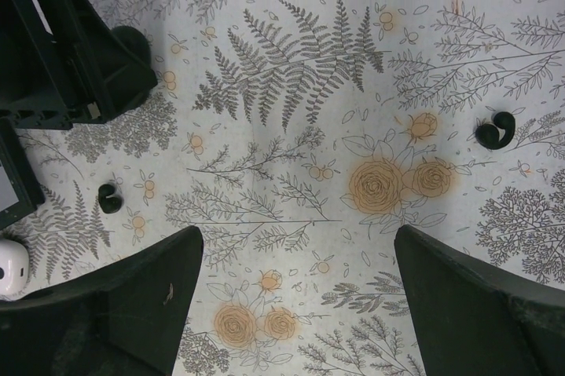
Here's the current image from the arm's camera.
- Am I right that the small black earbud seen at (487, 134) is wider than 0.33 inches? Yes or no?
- yes
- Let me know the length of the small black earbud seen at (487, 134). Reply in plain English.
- The longest measurement of the small black earbud seen at (487, 134) is around 1.0 inches.
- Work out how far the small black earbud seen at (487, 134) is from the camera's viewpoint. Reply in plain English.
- The distance between the camera and the small black earbud seen at (487, 134) comes out to 9.2 inches.
